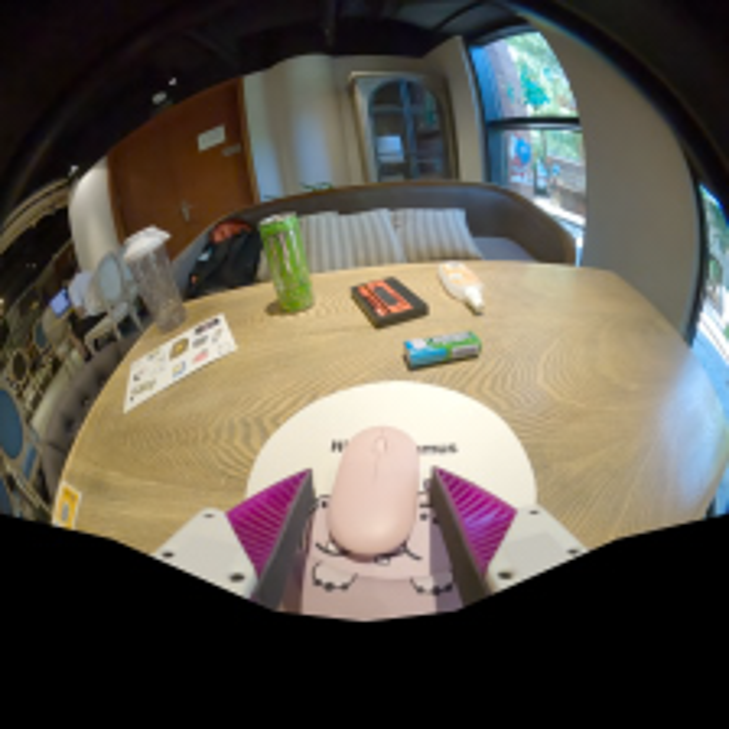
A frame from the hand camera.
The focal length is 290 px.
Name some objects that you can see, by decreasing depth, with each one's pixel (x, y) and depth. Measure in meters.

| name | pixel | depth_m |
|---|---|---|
| gray sofa | [502, 222] | 1.194 |
| striped pillow | [320, 226] | 1.159 |
| black backpack | [232, 261] | 1.135 |
| striped pillow | [369, 239] | 1.103 |
| striped pillow | [424, 232] | 1.099 |
| white glue bottle | [460, 281] | 0.405 |
| white sticker sheet | [206, 343] | 0.405 |
| black red cassette tape | [388, 301] | 0.392 |
| clear plastic cup | [144, 252] | 0.359 |
| green drink can | [281, 239] | 0.357 |
| blue green gum pack | [434, 349] | 0.289 |
| round white mouse pad | [453, 431] | 0.227 |
| pink computer mouse | [372, 499] | 0.167 |

